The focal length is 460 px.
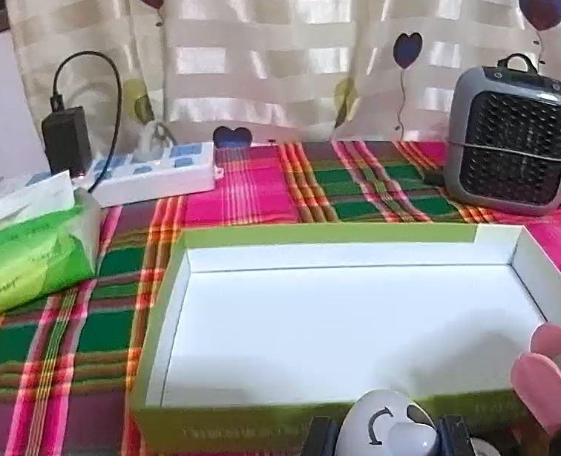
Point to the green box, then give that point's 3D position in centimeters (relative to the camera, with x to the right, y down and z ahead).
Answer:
[236,420], at (-2.1, 7.8, 17.7)

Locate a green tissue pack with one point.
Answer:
(13, 261)

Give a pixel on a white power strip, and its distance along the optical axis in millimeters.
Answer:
[156,173], 428 millimeters

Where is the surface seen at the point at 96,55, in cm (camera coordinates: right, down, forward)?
(-20.9, -19.4, 45.3)

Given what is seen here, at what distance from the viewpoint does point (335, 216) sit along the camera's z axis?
38.7cm

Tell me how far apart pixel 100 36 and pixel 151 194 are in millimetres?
189

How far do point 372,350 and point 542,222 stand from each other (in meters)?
0.24

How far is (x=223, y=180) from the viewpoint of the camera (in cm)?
46.2

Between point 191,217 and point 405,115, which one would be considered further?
point 405,115

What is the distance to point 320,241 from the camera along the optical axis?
0.30 m

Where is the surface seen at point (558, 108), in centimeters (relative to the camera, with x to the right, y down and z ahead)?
(22.7, -11.3, 32.9)

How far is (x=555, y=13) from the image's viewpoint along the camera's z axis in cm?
45.7

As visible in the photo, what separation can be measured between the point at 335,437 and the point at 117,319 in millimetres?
210

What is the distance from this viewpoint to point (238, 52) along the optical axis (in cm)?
47.2

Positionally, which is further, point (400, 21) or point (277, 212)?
point (400, 21)

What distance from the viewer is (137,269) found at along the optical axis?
1.080 ft

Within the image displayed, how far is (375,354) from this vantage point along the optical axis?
24.3 cm

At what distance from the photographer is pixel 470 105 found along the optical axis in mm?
358

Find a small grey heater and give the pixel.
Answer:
(511, 139)

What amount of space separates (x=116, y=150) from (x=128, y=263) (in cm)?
22.1

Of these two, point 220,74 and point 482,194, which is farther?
point 220,74
